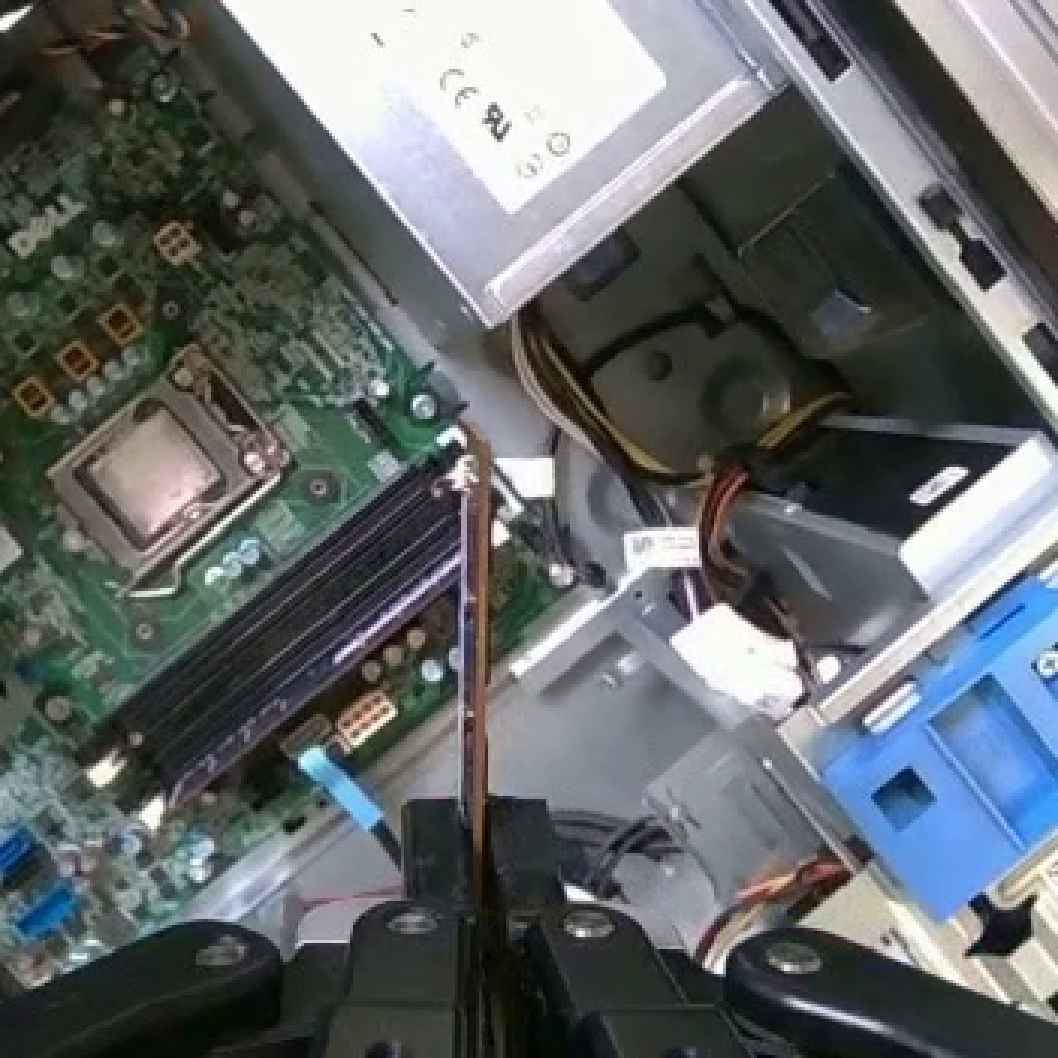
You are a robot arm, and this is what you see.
Question: Along the viewing direction, how far away is the CPU socket at pixel (167, 474)?
Answer: Around 38.7 cm.

Question: What is the distance between the camera and the green motherboard at pixel (113, 390)?
Answer: Around 38.7 cm.

Question: Give me the width of the CPU socket at pixel (167, 474), please.
Answer: Around 6.7 cm.

